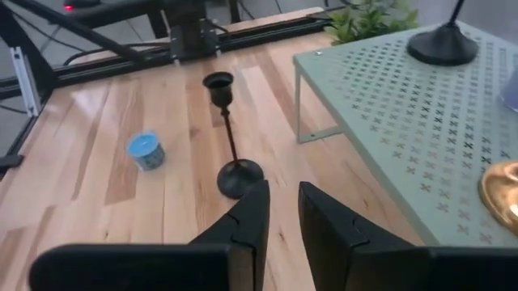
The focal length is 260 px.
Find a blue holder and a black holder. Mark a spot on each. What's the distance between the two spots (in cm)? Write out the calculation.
Blue holder: pixel (144, 149), depth ≈ 40.3 cm
Black holder: pixel (441, 47), depth ≈ 27.1 cm
Offset in the image plane ≈ 38.1 cm
Depth offset = 40.3 - 27.1 = 13.2 cm
Straight-line distance = sqrt(offset in the image plane^2 + depth offset^2) = sqrt(38.1^2 + 13.2^2) = 40.3 cm
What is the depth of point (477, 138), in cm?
20.0
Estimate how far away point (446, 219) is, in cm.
15.7
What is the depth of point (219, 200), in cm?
36.7
